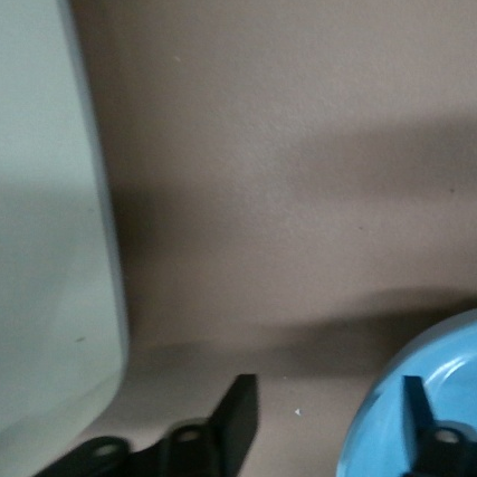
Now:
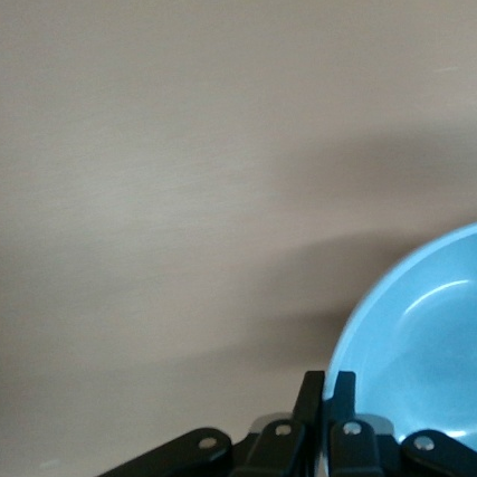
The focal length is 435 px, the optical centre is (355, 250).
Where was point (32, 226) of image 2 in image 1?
[323, 154]
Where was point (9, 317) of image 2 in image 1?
[283, 253]
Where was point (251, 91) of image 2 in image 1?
out of view
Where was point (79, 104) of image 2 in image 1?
[394, 19]
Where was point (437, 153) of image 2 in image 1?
out of view
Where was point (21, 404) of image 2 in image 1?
[282, 346]
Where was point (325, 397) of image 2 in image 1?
on the gripper
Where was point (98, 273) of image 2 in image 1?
[383, 212]
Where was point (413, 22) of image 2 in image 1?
out of view
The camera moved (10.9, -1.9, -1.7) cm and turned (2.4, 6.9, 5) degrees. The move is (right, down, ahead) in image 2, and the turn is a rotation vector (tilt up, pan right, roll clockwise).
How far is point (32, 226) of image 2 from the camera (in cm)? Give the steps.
Match in image 1: (323, 154)
Lens distortion: small
Without the rotation = (323, 154) rotated by (-2.4, -6.9, -5) degrees = (263, 177)
Disparity in x = 263 − 32 = 231 px
Pixels from centre = 263 − 355 = -92 px
Depth = (focal length × move right − pixels from centre × move ahead) / disparity = (435 × 10.9 − (-92) × (-1.7)) / 231 = (4741.5 − 156.4) / 231 = 4585.1 / 231 = 19.8 cm
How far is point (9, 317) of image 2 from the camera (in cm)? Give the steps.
Match in image 1: (283, 253)
Lens distortion: small
Without the rotation = (283, 253) rotated by (-2.4, -6.9, -5) degrees = (229, 280)
Disparity in x = 229 − 9 = 220 px
Pixels from centre = 229 − 355 = -126 px
Depth = (focal length × move right − pixels from centre × move ahead) / disparity = (435 × 10.9 − (-126) × (-1.7)) / 220 = (4741.5 − 214.2) / 220 = 4527.3 / 220 = 20.6 cm
